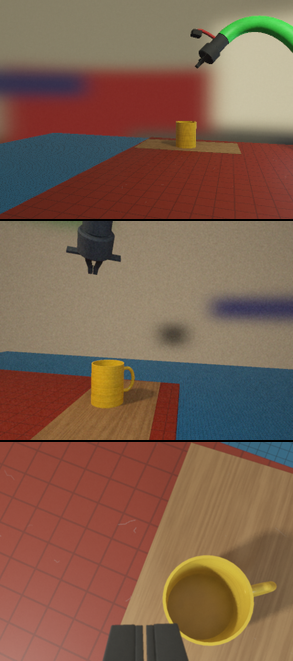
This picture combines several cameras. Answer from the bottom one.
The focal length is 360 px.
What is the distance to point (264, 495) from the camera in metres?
0.488

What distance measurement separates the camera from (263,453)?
4.404 ft

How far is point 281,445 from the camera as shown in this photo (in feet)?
4.410

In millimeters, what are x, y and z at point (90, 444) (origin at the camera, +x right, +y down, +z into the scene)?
(-81, -155, 524)

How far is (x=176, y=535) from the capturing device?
0.485 meters

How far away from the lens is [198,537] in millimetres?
482

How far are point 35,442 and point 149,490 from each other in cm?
18.6

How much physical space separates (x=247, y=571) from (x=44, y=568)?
0.886 feet

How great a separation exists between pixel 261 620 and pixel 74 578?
0.247 m

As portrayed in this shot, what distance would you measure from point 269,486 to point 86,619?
0.302 meters

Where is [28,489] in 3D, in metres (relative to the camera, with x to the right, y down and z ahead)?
(-0.169, -0.088, 0.516)

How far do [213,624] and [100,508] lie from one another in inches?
8.54

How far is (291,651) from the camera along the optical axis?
0.443 meters

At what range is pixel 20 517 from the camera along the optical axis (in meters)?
0.508

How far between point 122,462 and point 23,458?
5.73 inches

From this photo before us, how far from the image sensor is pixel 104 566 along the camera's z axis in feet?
1.588

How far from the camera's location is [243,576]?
359 mm

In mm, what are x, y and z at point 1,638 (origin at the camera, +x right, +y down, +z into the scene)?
(-189, 114, 473)
